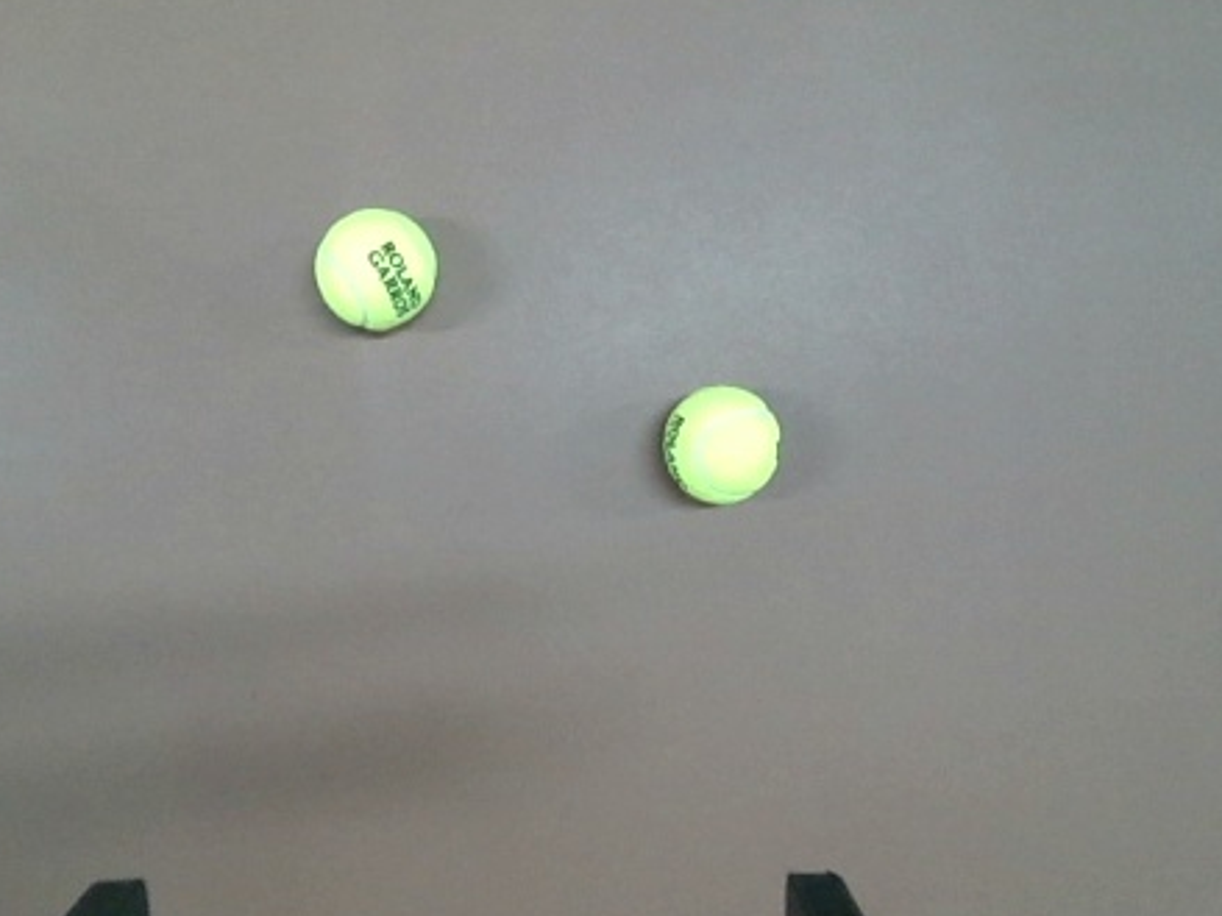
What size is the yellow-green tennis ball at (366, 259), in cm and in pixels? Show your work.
Actual size ≈ 6.7 cm
Edge pixels: (333, 226), (419, 312)
Size in the image = √((419 − 333)² + (312 − 226)²) = 122 px
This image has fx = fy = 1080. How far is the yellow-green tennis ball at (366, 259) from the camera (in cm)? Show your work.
Distance = focal length × actual size / size in the image = 1080 × 6.7 / 122 = 59.3 cm
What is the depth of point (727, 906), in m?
0.690
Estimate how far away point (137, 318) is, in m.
0.659
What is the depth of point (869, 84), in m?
0.638
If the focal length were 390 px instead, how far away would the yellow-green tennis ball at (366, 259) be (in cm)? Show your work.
Distance = focal length × actual size / size in the image = 390 × 6.7 / 122 = 21.4 cm
